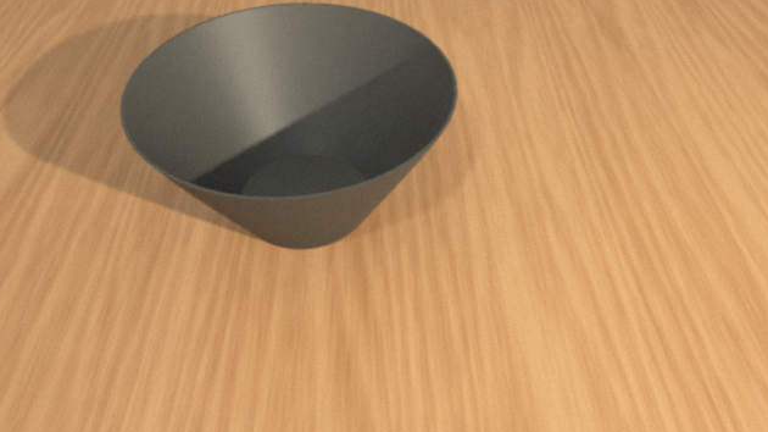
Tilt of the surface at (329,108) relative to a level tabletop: 61 deg
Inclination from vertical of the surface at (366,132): 29 deg
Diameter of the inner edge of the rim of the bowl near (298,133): 11.5 cm
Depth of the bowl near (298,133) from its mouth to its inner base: 5.7 cm
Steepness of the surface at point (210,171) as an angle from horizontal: 61 deg
